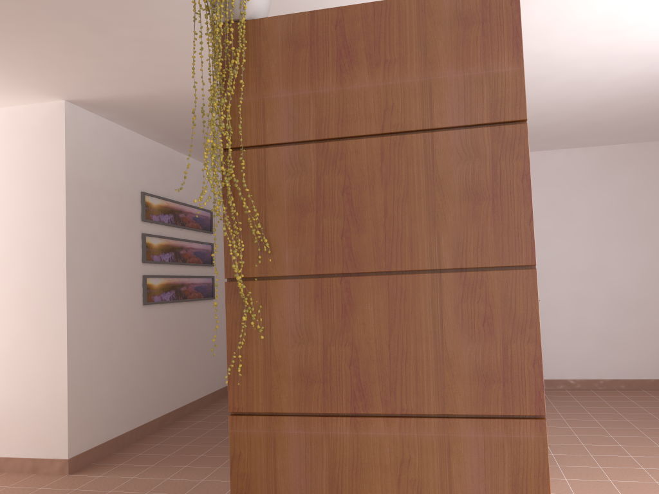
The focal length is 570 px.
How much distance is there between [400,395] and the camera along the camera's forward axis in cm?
160

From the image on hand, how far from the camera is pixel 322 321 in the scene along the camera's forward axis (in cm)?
166

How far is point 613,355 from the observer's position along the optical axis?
19.0 feet

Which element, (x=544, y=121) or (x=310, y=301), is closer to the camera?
(x=310, y=301)

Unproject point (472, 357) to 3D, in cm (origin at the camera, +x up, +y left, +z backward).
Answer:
(-30, -39, -156)

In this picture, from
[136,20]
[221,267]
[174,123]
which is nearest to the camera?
[136,20]

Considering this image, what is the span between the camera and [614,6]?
284 cm

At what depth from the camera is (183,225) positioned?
5.49 metres

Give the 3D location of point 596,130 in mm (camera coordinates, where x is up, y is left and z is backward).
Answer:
(1080, -2472, -5276)

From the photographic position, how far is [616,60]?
3.56 meters

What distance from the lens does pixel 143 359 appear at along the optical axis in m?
4.69

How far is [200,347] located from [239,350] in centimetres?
420

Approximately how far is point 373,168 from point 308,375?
0.63 metres

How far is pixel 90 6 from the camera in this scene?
263 cm

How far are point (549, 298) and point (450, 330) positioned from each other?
482cm

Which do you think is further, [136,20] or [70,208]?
[70,208]

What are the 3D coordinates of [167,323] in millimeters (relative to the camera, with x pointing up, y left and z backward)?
(-682, 1447, -5103)

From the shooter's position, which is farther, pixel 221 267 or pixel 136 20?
pixel 221 267

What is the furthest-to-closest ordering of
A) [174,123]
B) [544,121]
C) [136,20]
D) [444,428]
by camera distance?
[544,121], [174,123], [136,20], [444,428]

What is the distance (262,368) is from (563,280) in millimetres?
5004

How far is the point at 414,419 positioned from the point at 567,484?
214 cm

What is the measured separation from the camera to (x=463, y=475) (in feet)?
5.08

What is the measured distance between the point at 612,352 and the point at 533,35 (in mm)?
3891
